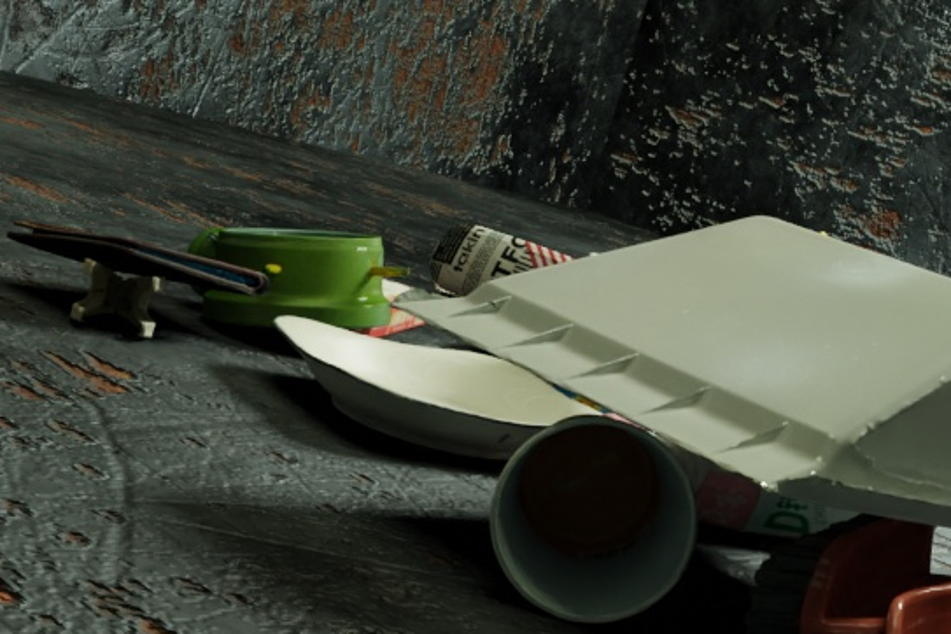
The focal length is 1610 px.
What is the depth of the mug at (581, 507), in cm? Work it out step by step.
Edges: (489, 521), (698, 521)
True size ≈ 8.6 cm
Size in pixels = 698 - 489 = 209 px
Distance = focal length * true size / size in pixels = 1610 * 8.6 / 209 = 66.2 cm
